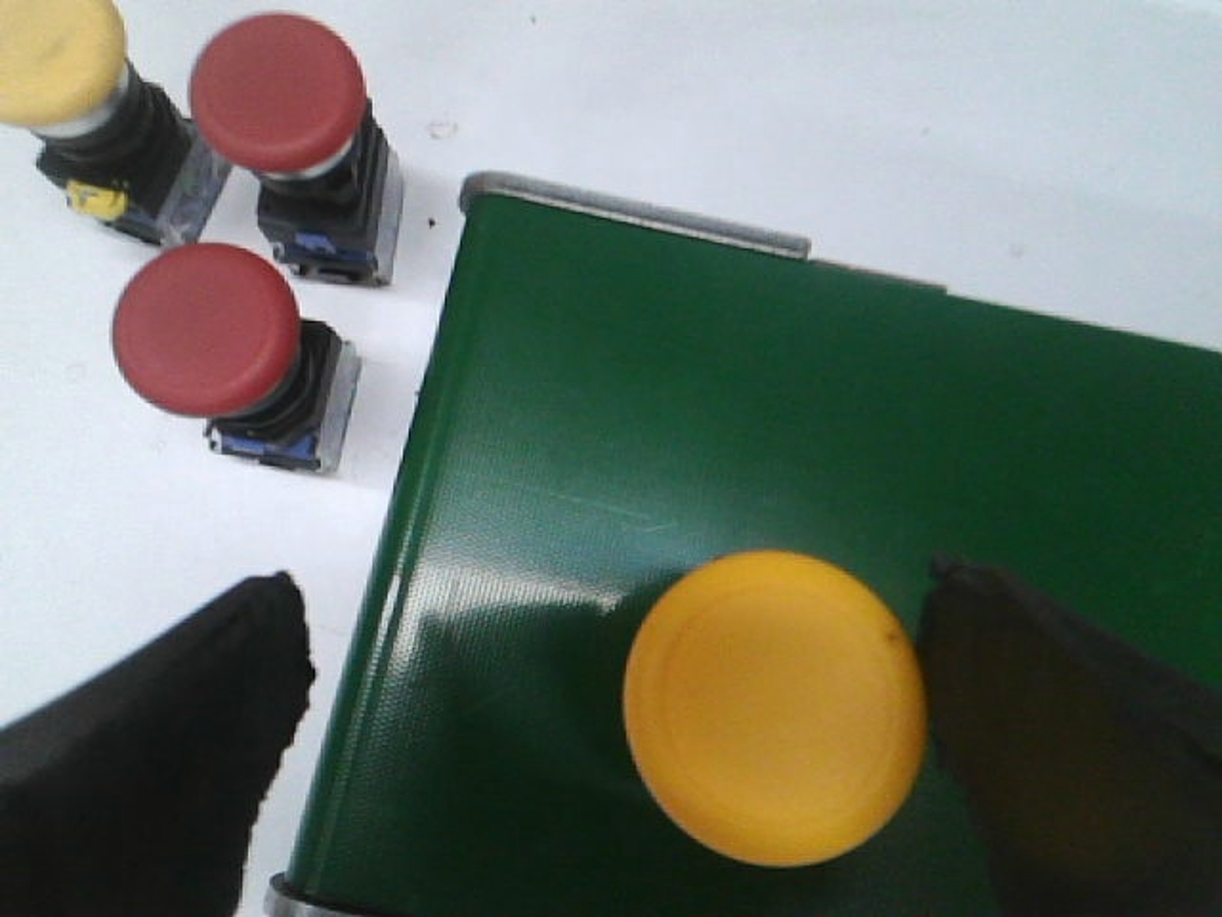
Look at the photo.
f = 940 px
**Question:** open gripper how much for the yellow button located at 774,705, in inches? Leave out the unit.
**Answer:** 1.5

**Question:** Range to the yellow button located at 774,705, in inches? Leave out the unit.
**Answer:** 4.6

